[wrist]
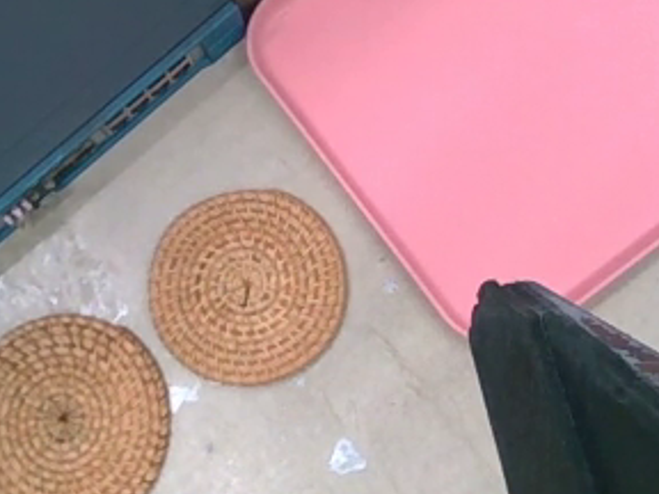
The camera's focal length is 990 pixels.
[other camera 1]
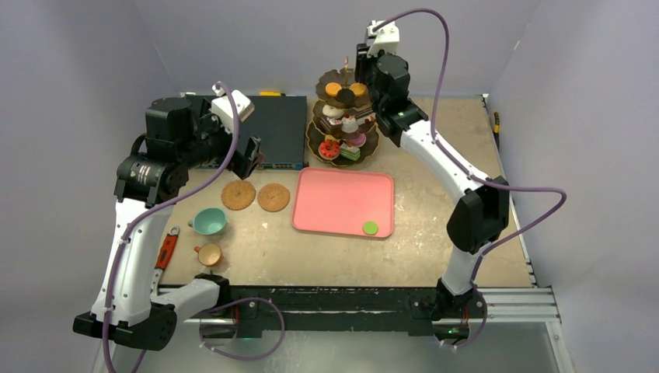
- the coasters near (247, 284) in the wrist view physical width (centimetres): 9.9
